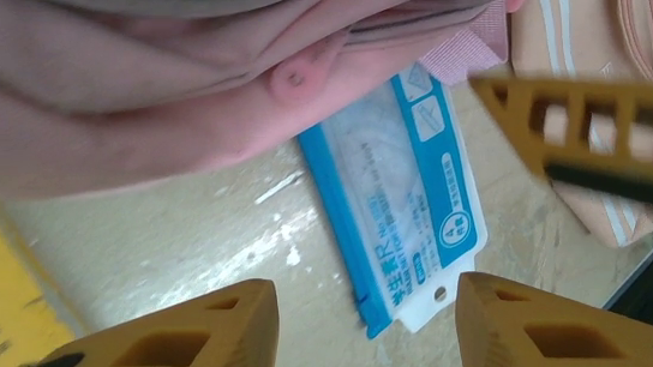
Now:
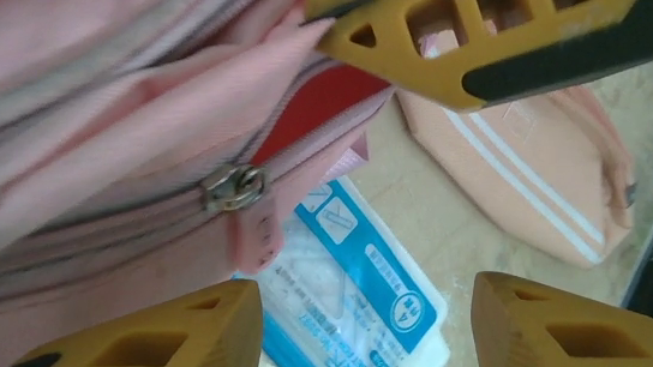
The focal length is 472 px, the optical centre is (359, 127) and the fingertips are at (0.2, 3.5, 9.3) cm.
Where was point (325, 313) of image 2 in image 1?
[390, 202]
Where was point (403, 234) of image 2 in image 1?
[474, 156]
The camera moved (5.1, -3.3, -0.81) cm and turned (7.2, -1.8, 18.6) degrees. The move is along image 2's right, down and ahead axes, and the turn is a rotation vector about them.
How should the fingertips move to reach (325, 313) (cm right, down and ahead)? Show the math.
In image 1: (390, 202)
Lens distortion: small
Corrected for the turn = (390, 202) rotated by (-7.2, 1.8, -18.6) degrees = (438, 247)
Parallax in x = 438 − 325 = 113 px
Pixels from centre = 438 − 359 = 79 px
Depth = (focal length × move right − pixels from centre × move ahead) / parallax = (472 × 5.1 − 79 × (-0.81)) / 113 = (2407.2 − (-63.99)) / 113 = 2471.19 / 113 = 21.9 cm
Right of the camera = (x − centre x) × depth / focal length = (325 − 359) × 21.9 / 472 = -1.6 cm
Down from the camera = (y − centre y) × depth / focal length = (313 − 127) × 21.9 / 472 = 8.6 cm
Offset = (right, down, depth) − fingertips = (-1.6, 8.6, 21.9) − (0.2, 3.5, 9.3) = (-1.8, 5.1, 12.6) cm
Would the fingertips close on that exact spot? no
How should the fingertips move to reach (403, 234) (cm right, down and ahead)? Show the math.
In image 1: (474, 156)
Lens distortion: small
Corrected for the turn = (474, 156) rotated by (-7.2, 1.8, -18.6) degrees = (504, 174)
Parallax in x = 504 − 403 = 101 px
Pixels from centre = 504 − 359 = 145 px
Depth = (focal length × move right − pixels from centre × move ahead) / parallax = (472 × 5.1 − 145 × (-0.81)) / 101 = (2407.2 − (-117.45)) / 101 = 2524.65 / 101 = 25.0 cm
Right of the camera = (x − centre x) × depth / focal length = (403 − 359) × 25.0 / 472 = 2.3 cm
Down from the camera = (y − centre y) × depth / focal length = (234 − 127) × 25.0 / 472 = 5.7 cm
Offset = (right, down, depth) − fingertips = (2.3, 5.7, 25.0) − (0.2, 3.5, 9.3) = (2.1, 2.2, 15.7) cm
Would the fingertips close on that exact spot? no
